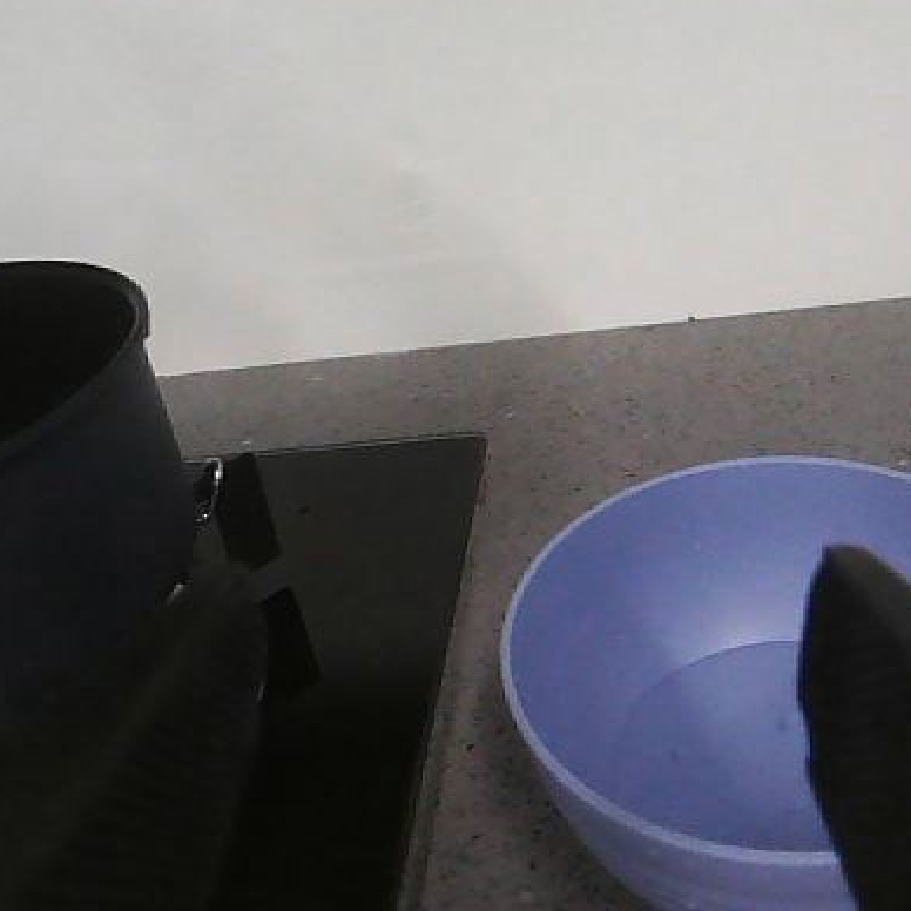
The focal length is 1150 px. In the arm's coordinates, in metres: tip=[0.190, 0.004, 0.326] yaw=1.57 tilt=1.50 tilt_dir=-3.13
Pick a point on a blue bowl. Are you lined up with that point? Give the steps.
Blue bowl: pixel (653, 628)
Spot straight below the gripper: below the picture
Offset right in the picture ≈ 0.008 m
Offset up in the picture ≈ 0.206 m
Picture right, in the arm's axes = (cos(yaw), sin(yaw)) = (cos(1.57), sin(1.57)) = (0.001, 1.000)
Picture up, in the arm's axes = (-sin(yaw), cos(yaw)) = (-1.000, 0.001)
Move = offset right * picture right + offset up * picture up = 0.008 * (0.001, 1.000) + 0.206 * (-1.000, 0.001) = (-0.206, 0.008) m
Goal = tip + move = (0.190, 0.004) + (-0.206, 0.008) = (-0.016, 0.012) m
Length of the move = sqrt((-0.206)^2 + 0.008^2) = 0.206 m
Lined up (within 0.02 m)? 0.206 >= 0.02, so no
